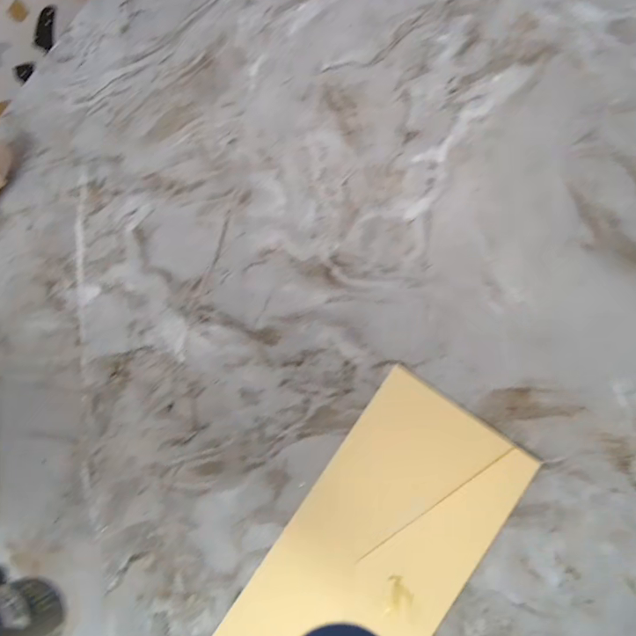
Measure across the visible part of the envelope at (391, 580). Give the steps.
True size ≈ 10.8 cm
Edge pixels: (295, 515), (444, 616)
Size in the image = √((444 - 295)² + (616 - 515)²) = 180 px
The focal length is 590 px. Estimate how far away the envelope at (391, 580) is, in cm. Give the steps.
Depth = focal length × true size / size in the image = 590 × 10.8 / 180 = 35.4 cm
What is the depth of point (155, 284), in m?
0.49
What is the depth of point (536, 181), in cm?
41.2
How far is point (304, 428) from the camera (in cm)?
40.6
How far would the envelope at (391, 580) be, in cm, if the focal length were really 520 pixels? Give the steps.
Depth = focal length × true size / size in the image = 520 × 10.8 / 180 = 31.2 cm
